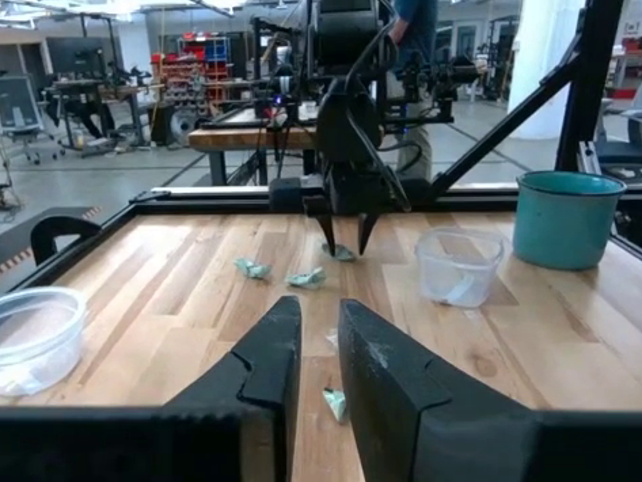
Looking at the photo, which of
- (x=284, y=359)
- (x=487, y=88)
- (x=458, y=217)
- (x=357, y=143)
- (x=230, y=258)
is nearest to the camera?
(x=284, y=359)

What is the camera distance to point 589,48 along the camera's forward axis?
64.0 cm

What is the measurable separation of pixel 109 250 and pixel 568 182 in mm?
622

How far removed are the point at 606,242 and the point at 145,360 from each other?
52.6cm

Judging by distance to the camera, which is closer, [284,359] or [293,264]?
[284,359]

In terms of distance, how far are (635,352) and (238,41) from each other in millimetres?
4253

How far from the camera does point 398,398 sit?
0.223 ft

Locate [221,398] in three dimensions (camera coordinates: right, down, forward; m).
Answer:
(-0.014, 0.022, 0.059)

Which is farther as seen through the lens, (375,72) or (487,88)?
(487,88)

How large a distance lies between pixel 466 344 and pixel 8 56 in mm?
5390

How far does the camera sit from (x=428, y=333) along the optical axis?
425 millimetres

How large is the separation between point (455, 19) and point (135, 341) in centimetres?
467.4

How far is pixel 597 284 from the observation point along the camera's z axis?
1.679 ft

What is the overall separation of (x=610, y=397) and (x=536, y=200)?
0.253 m

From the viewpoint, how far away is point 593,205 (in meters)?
0.508

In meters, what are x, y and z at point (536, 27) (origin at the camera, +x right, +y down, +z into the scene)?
(1.724, -1.711, 3.671)

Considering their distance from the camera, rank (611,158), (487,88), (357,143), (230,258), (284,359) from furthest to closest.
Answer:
(487,88) → (611,158) → (230,258) → (357,143) → (284,359)

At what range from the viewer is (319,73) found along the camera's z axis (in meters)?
0.455

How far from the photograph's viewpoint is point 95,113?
450.4 cm

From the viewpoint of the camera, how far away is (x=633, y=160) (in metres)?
1.788

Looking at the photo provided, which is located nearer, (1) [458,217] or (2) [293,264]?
(2) [293,264]

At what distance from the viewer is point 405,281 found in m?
0.523

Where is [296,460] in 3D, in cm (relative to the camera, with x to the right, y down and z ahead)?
(-1.6, 14.4, 28.6)
